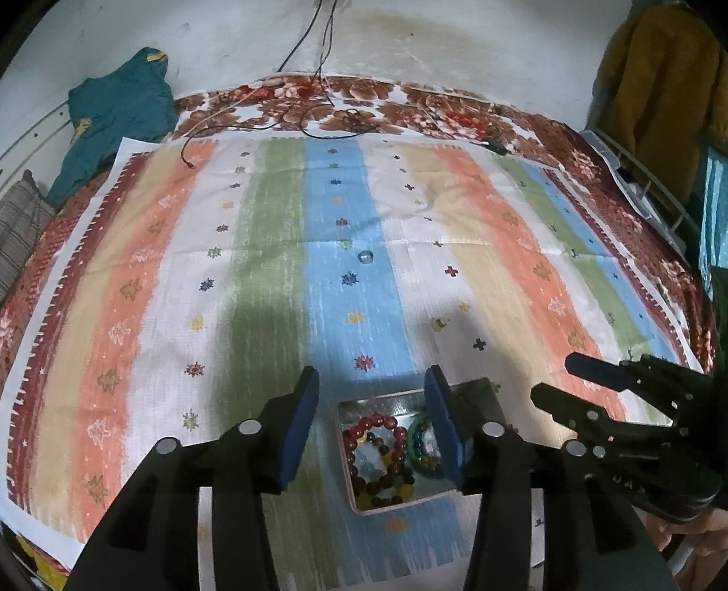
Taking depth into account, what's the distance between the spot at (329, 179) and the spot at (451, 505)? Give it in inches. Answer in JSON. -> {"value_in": 20.9}
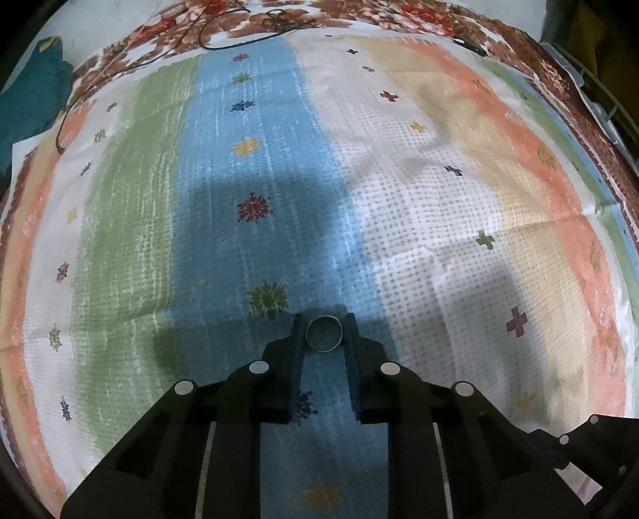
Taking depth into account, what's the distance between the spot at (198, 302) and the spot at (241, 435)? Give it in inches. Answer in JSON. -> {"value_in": 3.4}
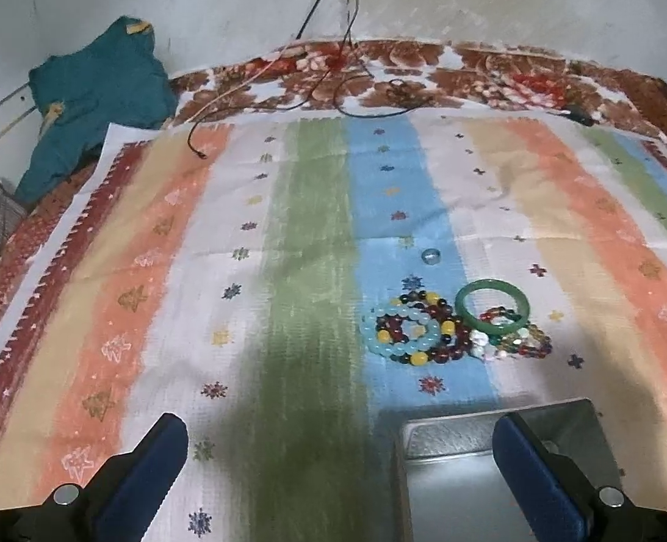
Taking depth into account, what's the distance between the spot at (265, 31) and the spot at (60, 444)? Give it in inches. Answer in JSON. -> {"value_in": 40.9}
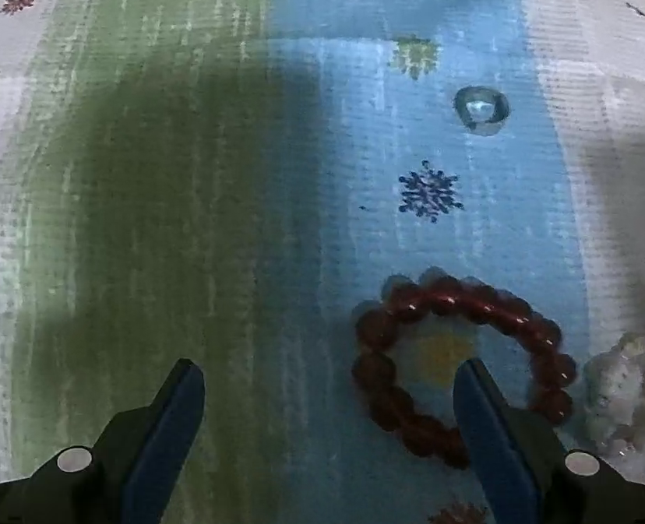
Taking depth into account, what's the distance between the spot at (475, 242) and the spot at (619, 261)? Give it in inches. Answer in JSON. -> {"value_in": 2.5}
